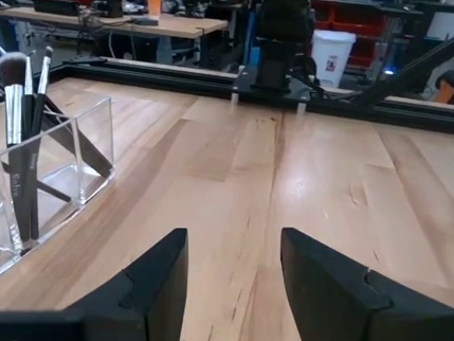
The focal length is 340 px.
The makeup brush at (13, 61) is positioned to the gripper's left.
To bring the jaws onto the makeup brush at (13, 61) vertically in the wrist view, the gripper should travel six centimetres up.
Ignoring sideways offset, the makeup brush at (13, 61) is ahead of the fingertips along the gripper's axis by seventeen centimetres.
